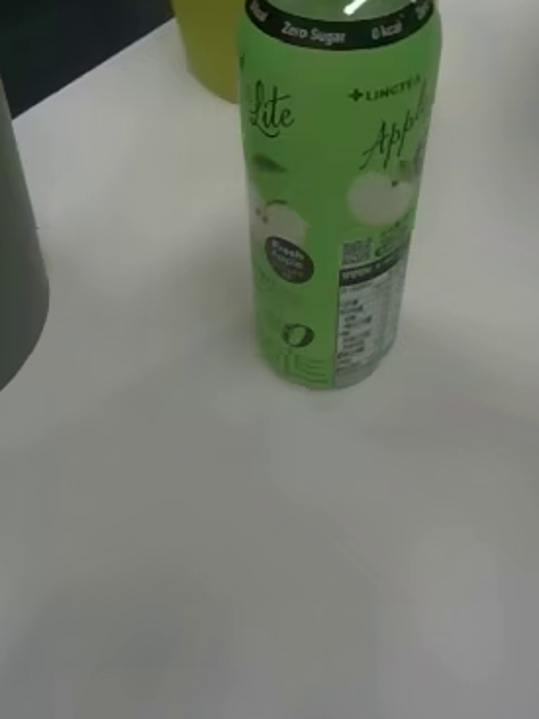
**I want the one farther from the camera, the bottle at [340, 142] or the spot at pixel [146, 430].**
the spot at pixel [146, 430]

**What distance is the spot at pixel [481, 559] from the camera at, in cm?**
29.1 centimetres

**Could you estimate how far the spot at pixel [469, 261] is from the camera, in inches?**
15.1 inches

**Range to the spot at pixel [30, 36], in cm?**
187.2 centimetres

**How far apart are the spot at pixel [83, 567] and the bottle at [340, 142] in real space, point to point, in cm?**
18.3 centimetres

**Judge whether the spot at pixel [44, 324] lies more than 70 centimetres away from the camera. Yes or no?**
no

